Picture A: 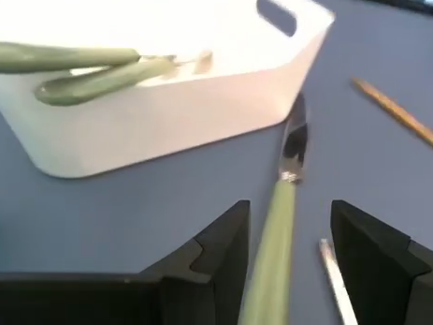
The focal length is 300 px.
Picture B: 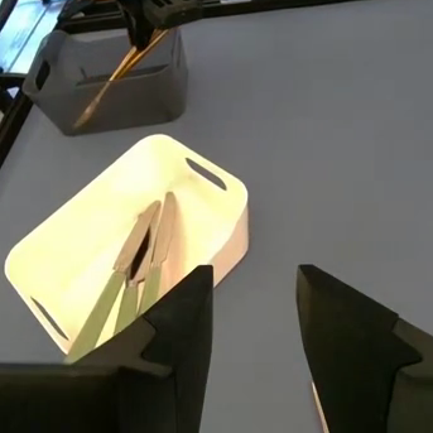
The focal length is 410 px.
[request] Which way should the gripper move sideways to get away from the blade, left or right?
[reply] Right
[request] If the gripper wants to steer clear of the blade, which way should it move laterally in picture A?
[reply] Left
